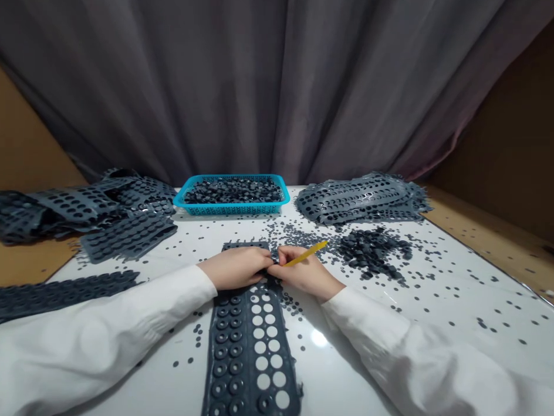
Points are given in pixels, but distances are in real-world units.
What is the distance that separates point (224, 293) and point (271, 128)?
0.48m

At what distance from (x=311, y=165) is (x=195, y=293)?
1.760 ft

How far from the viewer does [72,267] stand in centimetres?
31.2

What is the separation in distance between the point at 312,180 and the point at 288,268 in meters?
0.46

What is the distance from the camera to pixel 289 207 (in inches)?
20.18

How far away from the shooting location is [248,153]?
513 mm

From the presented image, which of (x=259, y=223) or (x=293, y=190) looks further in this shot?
(x=293, y=190)

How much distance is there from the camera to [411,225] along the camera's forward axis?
47.9cm

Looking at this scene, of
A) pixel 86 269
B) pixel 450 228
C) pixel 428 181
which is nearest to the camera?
pixel 86 269

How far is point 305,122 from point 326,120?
0.08m

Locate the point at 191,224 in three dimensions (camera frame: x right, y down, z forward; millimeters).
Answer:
(-208, 53, 431)

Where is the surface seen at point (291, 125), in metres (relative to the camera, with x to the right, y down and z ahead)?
(0.036, -0.272, 0.452)

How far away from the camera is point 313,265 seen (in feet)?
0.88

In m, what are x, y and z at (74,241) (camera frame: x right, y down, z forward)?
(-0.417, 0.093, 0.352)

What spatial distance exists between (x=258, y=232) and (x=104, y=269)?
29.6 cm

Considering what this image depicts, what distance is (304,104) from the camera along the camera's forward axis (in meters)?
0.41

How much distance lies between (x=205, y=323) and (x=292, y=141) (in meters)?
0.53

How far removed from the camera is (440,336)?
0.21 m

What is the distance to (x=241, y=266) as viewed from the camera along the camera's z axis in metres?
0.24

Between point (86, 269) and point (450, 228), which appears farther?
point (450, 228)

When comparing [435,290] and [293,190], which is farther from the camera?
[293,190]

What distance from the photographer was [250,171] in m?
0.56

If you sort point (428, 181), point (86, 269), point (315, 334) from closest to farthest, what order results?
point (315, 334) → point (86, 269) → point (428, 181)
